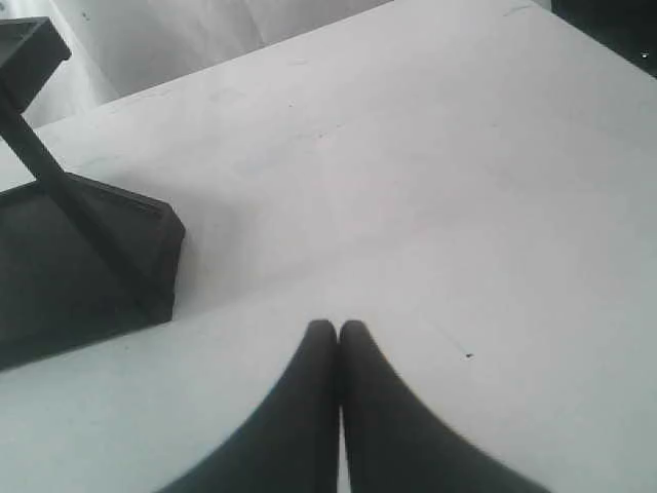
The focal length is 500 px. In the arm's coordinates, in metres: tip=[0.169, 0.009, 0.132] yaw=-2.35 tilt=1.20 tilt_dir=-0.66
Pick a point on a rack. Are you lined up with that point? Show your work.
Rack: at (103, 247)
Spot straight below the gripper: below the picture
Offset right in the picture: about -0.157 m
Offset up in the picture: about 0.149 m
Picture right, in the arm's axes = (cos(yaw), sin(yaw)) = (cos(-2.35), sin(-2.35)) = (-0.703, -0.711)
Picture up, in the arm's axes = (-sin(yaw), cos(yaw)) = (0.711, -0.703)
Move = offset right * picture right + offset up * picture up = -0.157 * (-0.703, -0.711) + 0.149 * (0.711, -0.703) = (0.216, 0.007) m
New position = tip + move = (0.169, 0.009) + (0.216, 0.007) = (0.385, 0.016) m
Distance to move = sqrt(0.216^2 + 0.007^2) = 0.216 m
Lined up (within 0.02 m)? 0.216 >= 0.02, so no
